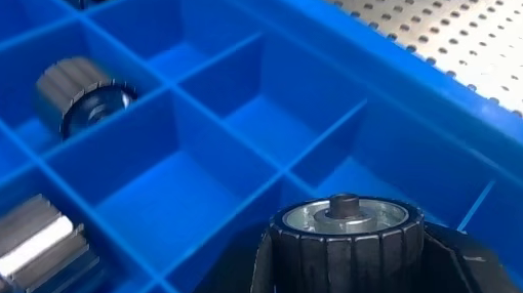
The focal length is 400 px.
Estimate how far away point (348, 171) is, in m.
0.17
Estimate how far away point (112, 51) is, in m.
0.16
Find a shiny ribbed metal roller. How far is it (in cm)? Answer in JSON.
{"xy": [79, 94], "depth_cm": 14.1}
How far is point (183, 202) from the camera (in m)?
0.16
